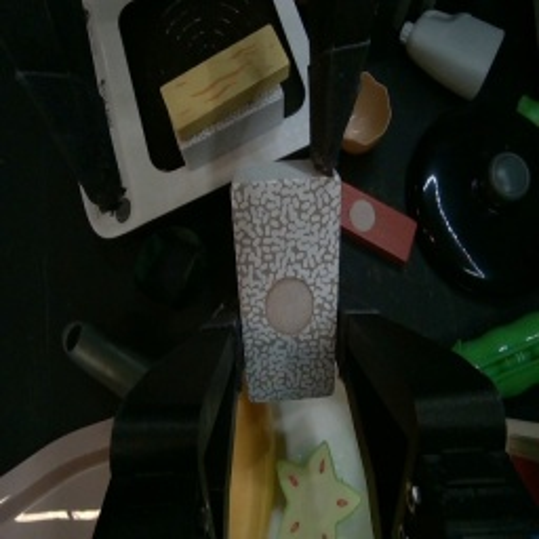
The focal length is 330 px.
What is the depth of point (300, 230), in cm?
11.3
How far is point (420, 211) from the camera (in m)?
0.237
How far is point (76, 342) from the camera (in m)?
0.200
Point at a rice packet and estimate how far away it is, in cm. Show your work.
Location: (285, 281)
Edge pixels: (238, 282), (337, 282)
Apparent size = 337 - 238 = 99 px
Real size ≈ 3.6 cm
Distance = focal length * real size / apparent size = 330 * 3.6 / 99 = 12.0 cm
